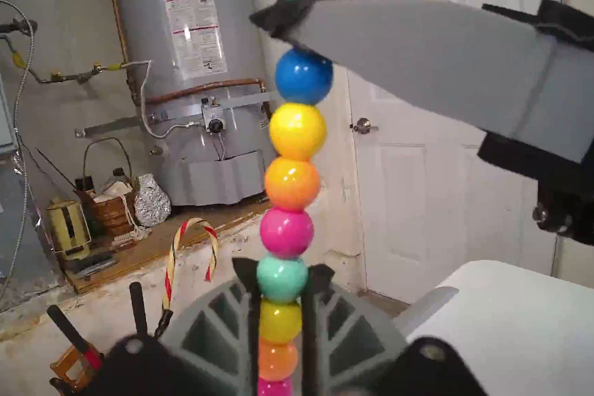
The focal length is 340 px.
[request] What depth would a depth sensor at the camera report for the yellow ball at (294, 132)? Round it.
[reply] 4 inches
